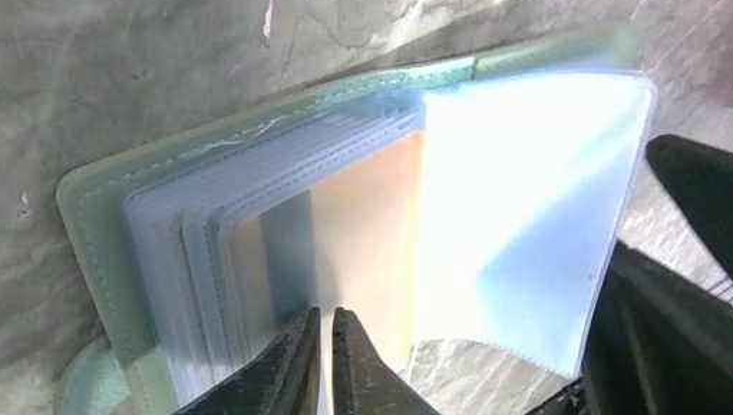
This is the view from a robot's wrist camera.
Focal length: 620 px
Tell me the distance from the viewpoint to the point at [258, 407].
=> 3.3 in
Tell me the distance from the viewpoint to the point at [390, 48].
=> 6.0 in
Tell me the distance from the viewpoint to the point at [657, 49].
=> 9.7 in
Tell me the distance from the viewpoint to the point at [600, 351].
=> 7.5 in
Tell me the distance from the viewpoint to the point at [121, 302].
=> 5.1 in
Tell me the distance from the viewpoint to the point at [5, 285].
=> 4.5 in
